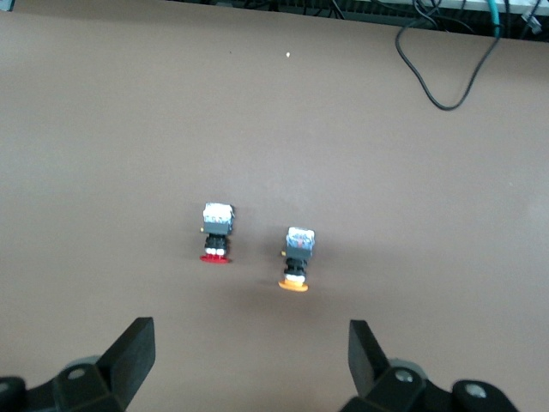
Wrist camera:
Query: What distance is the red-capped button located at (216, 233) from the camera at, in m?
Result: 0.427
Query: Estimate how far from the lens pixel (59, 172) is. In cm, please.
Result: 46.4
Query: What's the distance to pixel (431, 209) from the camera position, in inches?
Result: 17.6
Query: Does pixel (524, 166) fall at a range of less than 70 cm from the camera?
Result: yep
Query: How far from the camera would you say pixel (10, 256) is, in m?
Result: 0.466
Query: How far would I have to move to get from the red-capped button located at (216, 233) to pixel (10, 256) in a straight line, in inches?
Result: 12.0
